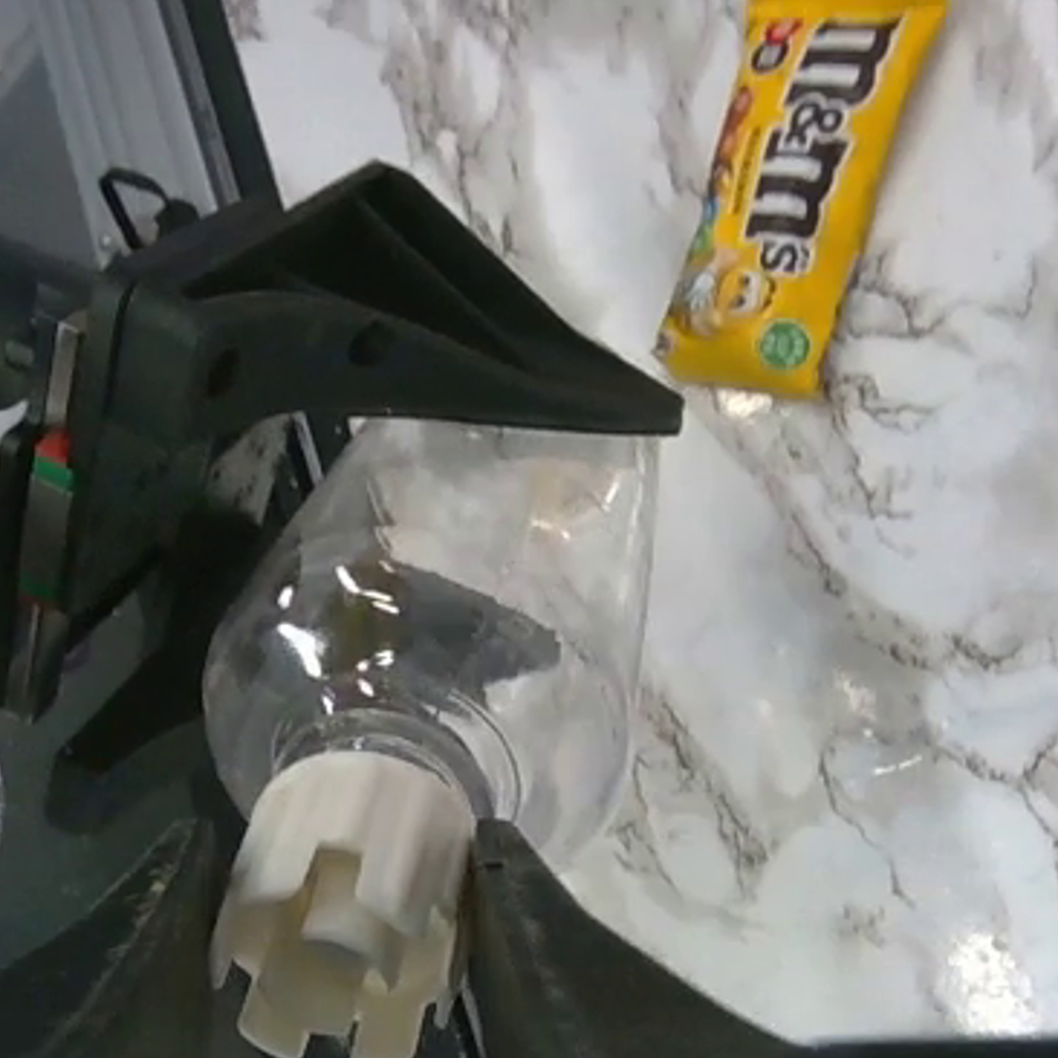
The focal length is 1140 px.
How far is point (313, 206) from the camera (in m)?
0.198
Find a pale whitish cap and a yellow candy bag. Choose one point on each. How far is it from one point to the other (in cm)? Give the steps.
Pale whitish cap: pixel (348, 874), depth ≈ 13.6 cm
Yellow candy bag: pixel (831, 67), depth ≈ 34.2 cm
Difference across the image ≈ 25.3 cm
Depth difference = 34.2 − 13.6 = 20.6 cm
Straight-line distance = √(difference across the image² + depth difference²) = √(25.3² + 20.6²) = 32.6 cm
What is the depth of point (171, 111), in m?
0.561
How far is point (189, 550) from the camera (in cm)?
23.8
